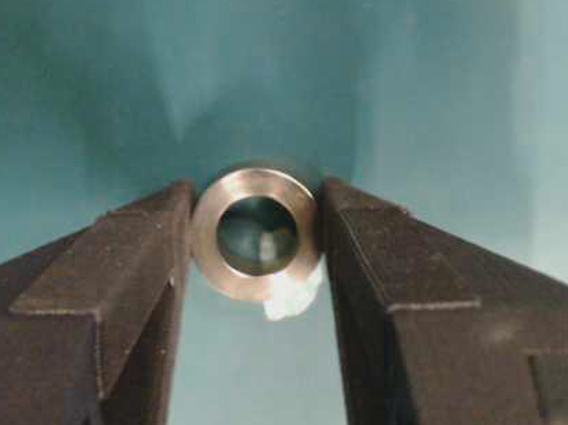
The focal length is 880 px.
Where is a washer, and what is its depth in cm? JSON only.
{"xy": [256, 231], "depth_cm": 16.9}
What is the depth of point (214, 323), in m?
0.177
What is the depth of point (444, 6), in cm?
16.4
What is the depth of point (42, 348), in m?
0.090
